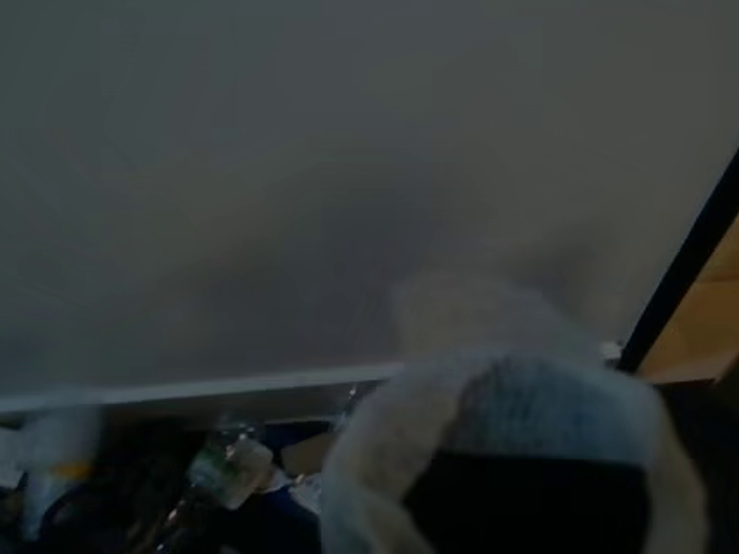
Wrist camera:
Between the spot at <88, 447> and the spot at <52, 256>, the more distant from the lens is the spot at <88, 447>.
Measured from the camera, the farther of the spot at <568, 277> and the spot at <304, 504> is the spot at <304, 504>.
The camera is separated from the spot at <25, 501> by 0.651 meters.
